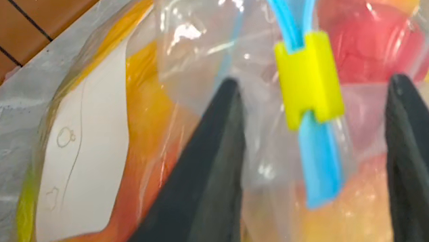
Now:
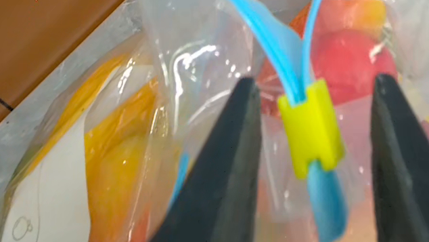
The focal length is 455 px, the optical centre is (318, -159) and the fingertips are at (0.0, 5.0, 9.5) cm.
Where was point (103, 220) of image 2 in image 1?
[140, 139]
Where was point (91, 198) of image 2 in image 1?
[129, 118]
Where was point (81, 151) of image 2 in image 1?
[122, 75]
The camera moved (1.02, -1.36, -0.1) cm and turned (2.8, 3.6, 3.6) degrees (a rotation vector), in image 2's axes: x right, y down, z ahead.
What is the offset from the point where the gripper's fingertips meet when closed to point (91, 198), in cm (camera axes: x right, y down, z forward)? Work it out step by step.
In image 1: (129, 118)
Lens distortion: small, but non-square pixels can throw off triangulation
Depth ≈ 26.0 cm
Right of the camera ≈ -13.0 cm
Down from the camera ≈ 19.1 cm
Offset = (right, down, depth) - fingertips = (-13.0, 19.1, 26.0) - (0.0, 5.0, 9.5) = (-13.0, 14.1, 16.5) cm
Is that point where the fingertips would close? no
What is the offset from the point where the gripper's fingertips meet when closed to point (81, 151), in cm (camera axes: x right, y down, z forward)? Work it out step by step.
In image 1: (122, 75)
Lens distortion: small, but non-square pixels can throw off triangulation
Depth ≈ 28.1 cm
Right of the camera ≈ -14.6 cm
Down from the camera ≈ 17.9 cm
Offset = (right, down, depth) - fingertips = (-14.6, 17.9, 28.1) - (0.0, 5.0, 9.5) = (-14.6, 12.9, 18.6) cm
Is that point where the fingertips would close? no
